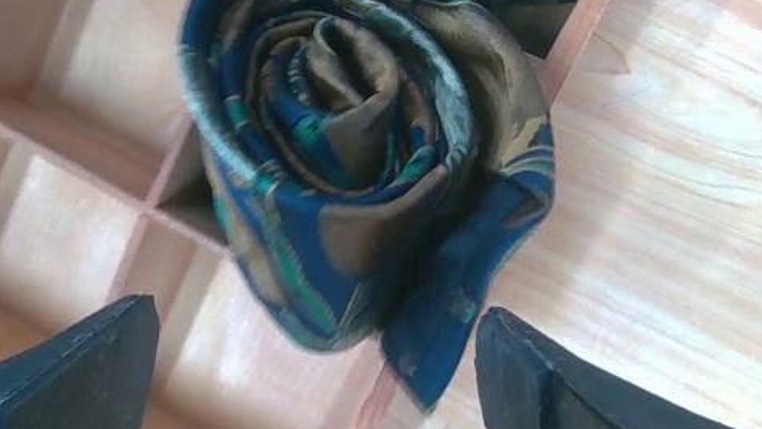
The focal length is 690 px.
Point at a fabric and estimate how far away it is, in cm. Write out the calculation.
Pixel: (362, 89)
Edges: (179, 53), (514, 247)
Size in pixels = sqrt((514 - 179)**2 + (247 - 53)**2) = 387 px
Physical size ~ 8.4 cm
Distance from the camera = focal length * physical size / size in pixels = 690 * 8.4 / 387 = 15.0 cm
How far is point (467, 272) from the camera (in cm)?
15.1
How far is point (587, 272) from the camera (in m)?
0.222
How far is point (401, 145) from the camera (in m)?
0.162
